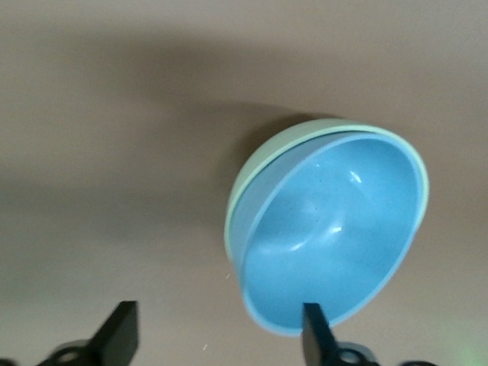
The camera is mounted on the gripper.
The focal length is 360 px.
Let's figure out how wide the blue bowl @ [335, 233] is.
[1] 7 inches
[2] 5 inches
2
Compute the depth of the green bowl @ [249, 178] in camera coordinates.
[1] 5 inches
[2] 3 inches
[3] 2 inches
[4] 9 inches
4
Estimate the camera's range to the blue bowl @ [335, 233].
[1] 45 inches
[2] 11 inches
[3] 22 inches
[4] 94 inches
2
